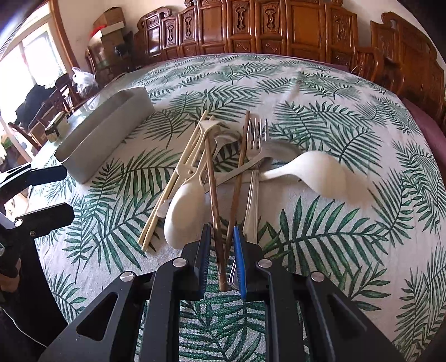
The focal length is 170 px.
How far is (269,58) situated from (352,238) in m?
0.559

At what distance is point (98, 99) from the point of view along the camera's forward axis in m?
0.552

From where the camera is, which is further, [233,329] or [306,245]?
[306,245]

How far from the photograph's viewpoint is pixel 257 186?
154mm

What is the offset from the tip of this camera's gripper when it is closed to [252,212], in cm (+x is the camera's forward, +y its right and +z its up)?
(1.1, 2.4, 1.7)

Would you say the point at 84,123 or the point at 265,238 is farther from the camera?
the point at 84,123

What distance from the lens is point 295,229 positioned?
0.426 ft

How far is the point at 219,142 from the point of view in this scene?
0.189 meters

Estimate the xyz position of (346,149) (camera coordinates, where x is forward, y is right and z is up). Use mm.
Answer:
(169, 156, 49)

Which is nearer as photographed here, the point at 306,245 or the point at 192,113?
the point at 306,245

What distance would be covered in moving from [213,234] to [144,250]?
68 millimetres

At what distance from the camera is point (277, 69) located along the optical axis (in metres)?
0.350

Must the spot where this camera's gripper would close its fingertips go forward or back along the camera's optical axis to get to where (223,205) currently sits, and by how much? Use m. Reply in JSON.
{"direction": "forward", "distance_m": 0.024}

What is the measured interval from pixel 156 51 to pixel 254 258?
1962 millimetres

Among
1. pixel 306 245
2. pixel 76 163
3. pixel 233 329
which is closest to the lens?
pixel 233 329

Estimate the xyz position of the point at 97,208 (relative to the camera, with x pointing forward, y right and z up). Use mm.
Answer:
(176, -159, -26)

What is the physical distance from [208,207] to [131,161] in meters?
0.140

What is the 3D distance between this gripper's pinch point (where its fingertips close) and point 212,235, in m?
0.012

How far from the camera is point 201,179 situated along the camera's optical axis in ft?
0.517

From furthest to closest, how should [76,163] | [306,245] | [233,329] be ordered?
[76,163] → [306,245] → [233,329]

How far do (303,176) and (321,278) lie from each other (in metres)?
0.094

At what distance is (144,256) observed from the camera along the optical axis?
0.442ft

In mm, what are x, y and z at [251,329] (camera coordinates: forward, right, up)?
(90, 21, -101)

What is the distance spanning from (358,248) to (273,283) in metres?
0.105

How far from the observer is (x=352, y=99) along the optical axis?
23.9cm

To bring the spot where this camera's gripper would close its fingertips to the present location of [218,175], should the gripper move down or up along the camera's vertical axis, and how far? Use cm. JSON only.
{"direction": "up", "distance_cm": 4.8}

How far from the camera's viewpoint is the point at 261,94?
268 mm
